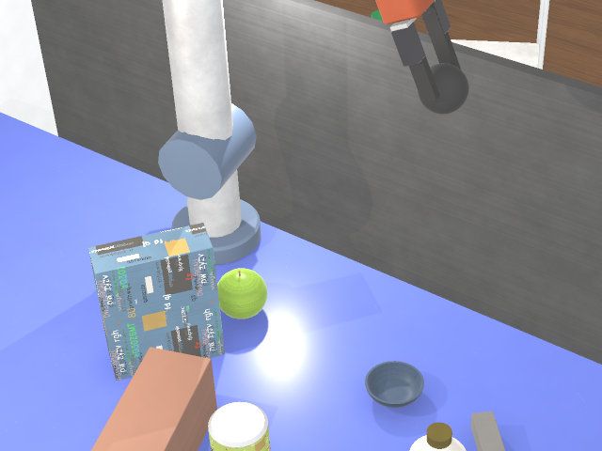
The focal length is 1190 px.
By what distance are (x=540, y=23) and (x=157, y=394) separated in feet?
6.452

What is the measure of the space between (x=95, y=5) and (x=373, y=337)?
0.883 m

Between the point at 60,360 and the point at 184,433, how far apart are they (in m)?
0.294

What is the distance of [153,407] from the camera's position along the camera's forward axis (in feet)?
4.922

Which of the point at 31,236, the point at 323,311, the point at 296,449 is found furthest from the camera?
the point at 31,236

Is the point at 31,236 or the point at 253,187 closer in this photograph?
the point at 31,236

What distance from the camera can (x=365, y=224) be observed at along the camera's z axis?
2.081 m

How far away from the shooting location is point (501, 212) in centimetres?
187.6

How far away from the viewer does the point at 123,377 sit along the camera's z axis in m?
1.677

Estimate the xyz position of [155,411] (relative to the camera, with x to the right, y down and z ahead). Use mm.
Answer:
(-183, 233, 1495)

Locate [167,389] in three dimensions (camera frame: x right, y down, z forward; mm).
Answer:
(-170, 210, 1524)

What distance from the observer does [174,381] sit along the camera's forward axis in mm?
1535

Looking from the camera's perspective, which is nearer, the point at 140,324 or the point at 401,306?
the point at 140,324

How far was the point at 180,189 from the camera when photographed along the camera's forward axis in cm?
180.0

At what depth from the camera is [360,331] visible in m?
1.736

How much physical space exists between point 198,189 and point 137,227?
20.7cm

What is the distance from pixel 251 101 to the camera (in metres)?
2.083
